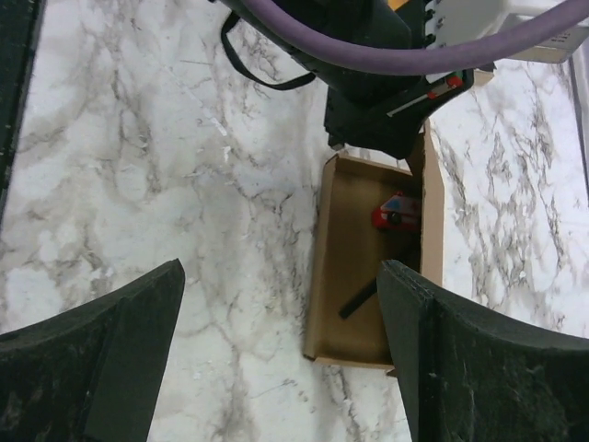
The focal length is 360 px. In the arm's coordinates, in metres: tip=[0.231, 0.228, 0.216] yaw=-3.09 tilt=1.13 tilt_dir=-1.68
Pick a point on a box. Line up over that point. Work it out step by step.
Box: pixel (351, 248)
Going straight down, the gripper lands at: (215, 287)
Error right in the image ~ 0.138 m
Error up in the image ~ 0.042 m
Image right, in the arm's axes = (cos(yaw), sin(yaw)) = (cos(-3.09), sin(-3.09)) = (-0.999, -0.052)
Image up, in the arm's axes = (-sin(yaw), cos(yaw)) = (0.052, -0.999)
Move = error right * image right + error up * image up = 0.138 * (-0.999, -0.052) + 0.042 * (0.052, -0.999) = (-0.136, -0.049) m
Target = tip + move = (0.231, 0.228) + (-0.136, -0.049) = (0.095, 0.179) m
Distance to move = sqrt((-0.136)**2 + (-0.049)**2) = 0.145 m
Lined up already (within 0.02 m)? 0.145 >= 0.02, so no
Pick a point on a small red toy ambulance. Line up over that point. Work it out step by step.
Small red toy ambulance: pixel (399, 214)
Going straight down, the gripper lands at: (215, 287)
Error right in the image ~ 0.184 m
Error up in the image ~ 0.077 m
Image right, in the arm's axes = (cos(yaw), sin(yaw)) = (cos(-3.09), sin(-3.09)) = (-0.999, -0.052)
Image up, in the arm's axes = (-sin(yaw), cos(yaw)) = (0.052, -0.999)
Move = error right * image right + error up * image up = 0.184 * (-0.999, -0.052) + 0.077 * (0.052, -0.999) = (-0.180, -0.086) m
Target = tip + move = (0.231, 0.228) + (-0.180, -0.086) = (0.051, 0.142) m
Distance to move = sqrt((-0.180)**2 + (-0.086)**2) = 0.199 m
Lined up already (within 0.02 m)? 0.199 >= 0.02, so no
